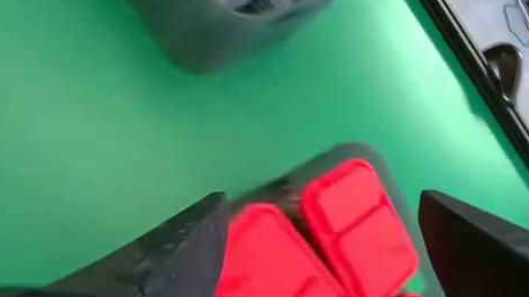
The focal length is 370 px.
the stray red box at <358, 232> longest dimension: 0.066 m.
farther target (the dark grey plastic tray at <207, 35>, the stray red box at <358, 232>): The dark grey plastic tray.
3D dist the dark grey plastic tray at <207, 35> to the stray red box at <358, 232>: 0.134 m.
